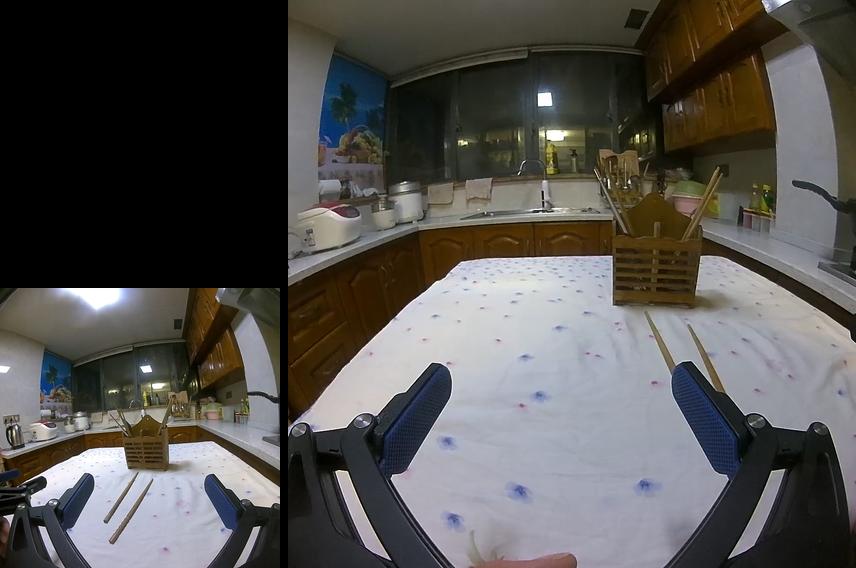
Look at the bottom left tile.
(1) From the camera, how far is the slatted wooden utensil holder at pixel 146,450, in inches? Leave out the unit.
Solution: 16.8
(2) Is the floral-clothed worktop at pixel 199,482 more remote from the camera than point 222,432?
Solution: No
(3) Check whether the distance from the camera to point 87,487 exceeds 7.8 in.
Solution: No
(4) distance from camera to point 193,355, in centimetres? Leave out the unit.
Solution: 157.5
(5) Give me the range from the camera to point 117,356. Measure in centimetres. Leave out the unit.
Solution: 221.7
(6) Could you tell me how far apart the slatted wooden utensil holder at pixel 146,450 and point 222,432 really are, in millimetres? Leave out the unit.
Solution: 504
